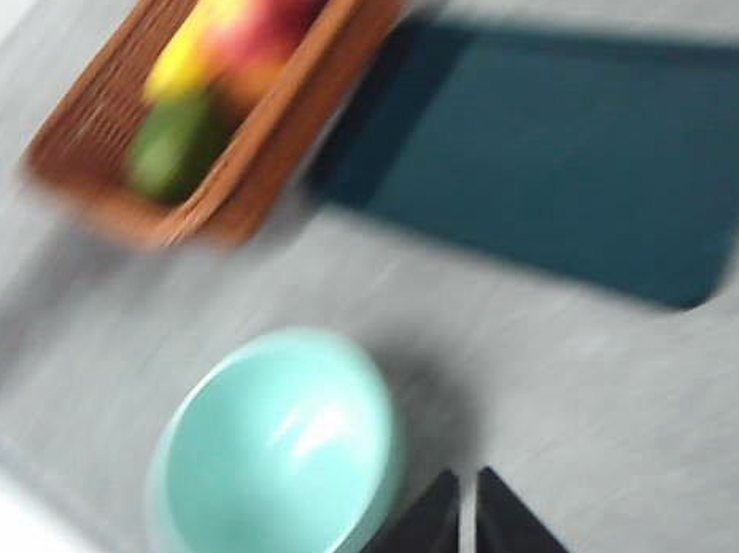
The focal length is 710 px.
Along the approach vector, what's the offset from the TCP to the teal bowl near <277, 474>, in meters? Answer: 0.221 m
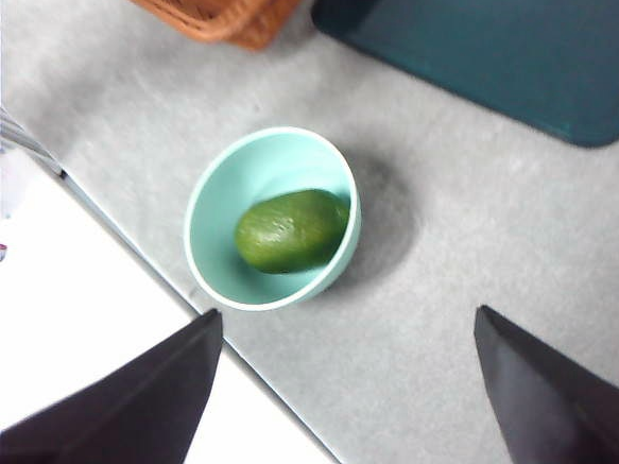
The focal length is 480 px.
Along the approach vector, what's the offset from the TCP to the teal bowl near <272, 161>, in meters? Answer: 0.232 m
